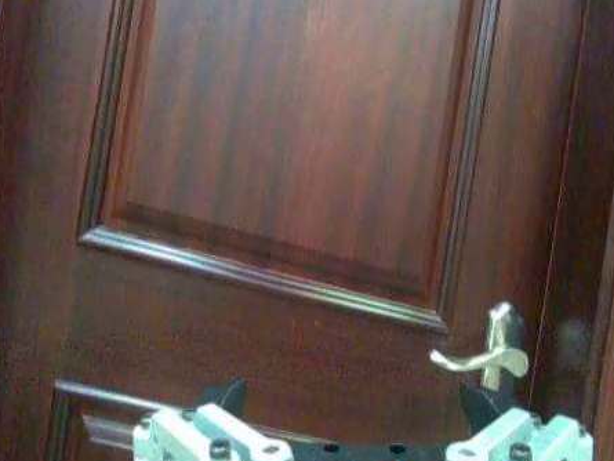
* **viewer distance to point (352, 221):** 55.6 centimetres
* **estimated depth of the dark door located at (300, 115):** 55.4 centimetres
